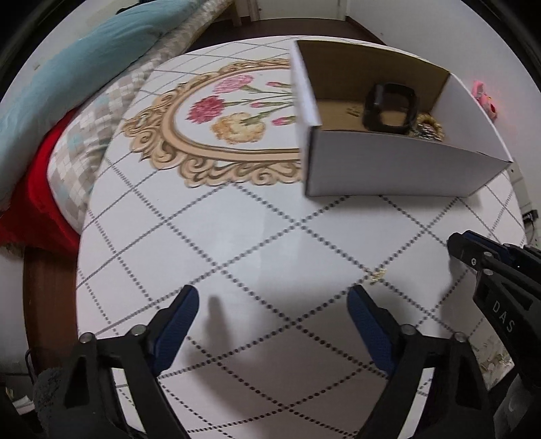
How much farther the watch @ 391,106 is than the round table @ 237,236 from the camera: 0.026 m.
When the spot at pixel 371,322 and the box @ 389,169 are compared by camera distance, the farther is the box @ 389,169.
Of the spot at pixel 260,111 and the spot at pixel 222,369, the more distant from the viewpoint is the spot at pixel 260,111.
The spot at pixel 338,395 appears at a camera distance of 0.106 m.
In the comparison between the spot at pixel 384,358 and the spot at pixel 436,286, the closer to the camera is the spot at pixel 384,358.
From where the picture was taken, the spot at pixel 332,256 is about 0.137 m away.
